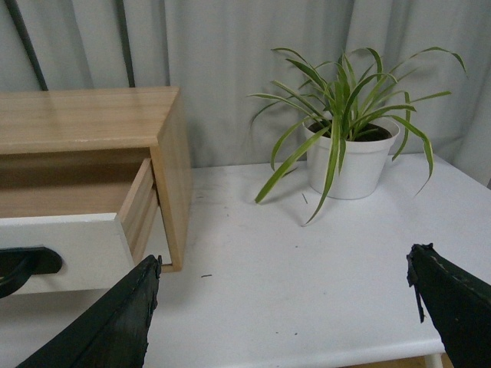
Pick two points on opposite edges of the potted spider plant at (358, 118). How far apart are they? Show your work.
Real size ≈ 28.7 cm
Opposite edges: (358, 49), (358, 197)
Size in the image = 197 − 49 = 148 px
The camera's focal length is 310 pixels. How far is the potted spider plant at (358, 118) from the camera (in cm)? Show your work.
Distance from the camera = focal length × real size / size in the image = 310 × 28.7 / 148 = 60.1 cm
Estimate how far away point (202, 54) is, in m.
0.581
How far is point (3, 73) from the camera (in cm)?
55.5
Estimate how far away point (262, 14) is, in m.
0.557
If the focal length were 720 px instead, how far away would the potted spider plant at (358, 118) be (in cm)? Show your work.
Distance from the camera = focal length × real size / size in the image = 720 × 28.7 / 148 = 139.6 cm
